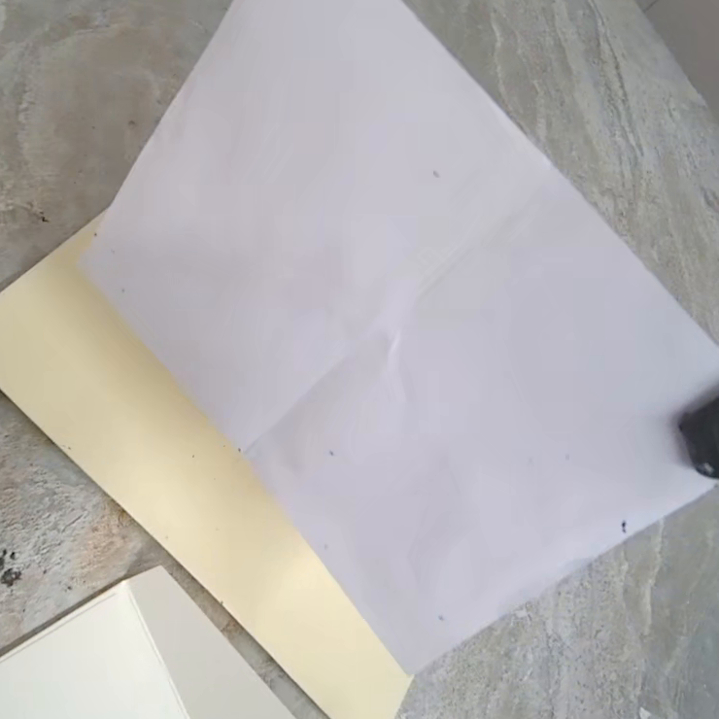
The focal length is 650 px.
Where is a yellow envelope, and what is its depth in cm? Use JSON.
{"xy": [51, 342], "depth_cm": 25.3}
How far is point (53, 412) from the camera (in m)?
0.247
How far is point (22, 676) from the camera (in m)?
0.217
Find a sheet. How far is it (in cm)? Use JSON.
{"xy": [445, 362], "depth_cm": 17.9}
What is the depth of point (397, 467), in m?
0.193
